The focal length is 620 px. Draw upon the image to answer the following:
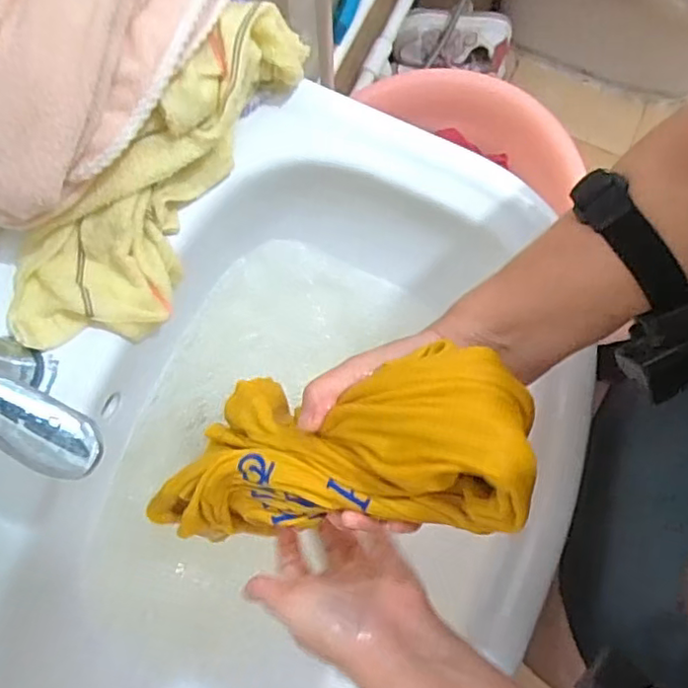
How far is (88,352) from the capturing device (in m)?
0.507

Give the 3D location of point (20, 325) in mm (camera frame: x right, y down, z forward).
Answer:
(-222, -13, 431)

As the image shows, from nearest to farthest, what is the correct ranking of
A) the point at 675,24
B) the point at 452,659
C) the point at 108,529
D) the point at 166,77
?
the point at 452,659
the point at 166,77
the point at 108,529
the point at 675,24

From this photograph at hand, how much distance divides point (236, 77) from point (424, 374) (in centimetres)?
24.0

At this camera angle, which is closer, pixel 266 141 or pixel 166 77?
pixel 166 77

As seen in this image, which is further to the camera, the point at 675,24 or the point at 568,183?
the point at 675,24

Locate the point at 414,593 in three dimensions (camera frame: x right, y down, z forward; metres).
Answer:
(0.040, 0.142, 0.348)

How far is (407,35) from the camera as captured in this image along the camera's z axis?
126.5cm

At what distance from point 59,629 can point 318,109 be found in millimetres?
433

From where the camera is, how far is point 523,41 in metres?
1.370

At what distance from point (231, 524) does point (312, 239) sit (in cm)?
25.4

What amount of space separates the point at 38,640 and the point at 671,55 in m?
1.440

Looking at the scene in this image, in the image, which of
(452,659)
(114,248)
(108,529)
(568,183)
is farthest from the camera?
(568,183)

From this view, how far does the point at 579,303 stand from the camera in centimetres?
31.1

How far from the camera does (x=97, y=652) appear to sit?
1.527ft

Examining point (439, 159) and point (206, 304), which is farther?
point (206, 304)

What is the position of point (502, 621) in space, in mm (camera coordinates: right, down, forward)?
(109, 191, 420)

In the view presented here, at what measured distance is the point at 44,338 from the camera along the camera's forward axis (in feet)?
1.420

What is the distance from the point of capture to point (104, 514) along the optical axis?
1.649 ft

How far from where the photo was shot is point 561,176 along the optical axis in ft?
2.921

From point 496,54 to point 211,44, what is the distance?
3.420 feet

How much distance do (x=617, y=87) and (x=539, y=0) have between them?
0.969ft

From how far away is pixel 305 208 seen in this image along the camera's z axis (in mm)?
506
